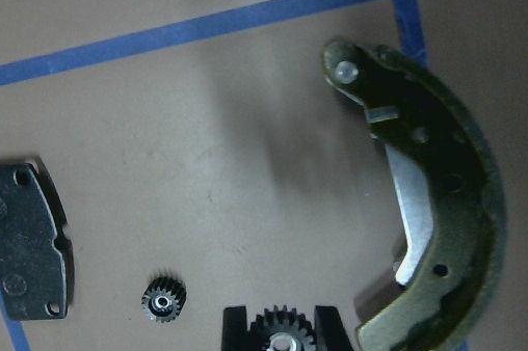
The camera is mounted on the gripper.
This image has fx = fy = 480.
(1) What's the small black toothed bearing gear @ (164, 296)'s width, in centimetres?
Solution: 2.1 cm, roughly.
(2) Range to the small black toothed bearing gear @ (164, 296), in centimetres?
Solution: Roughly 25.2 cm from the viewpoint.
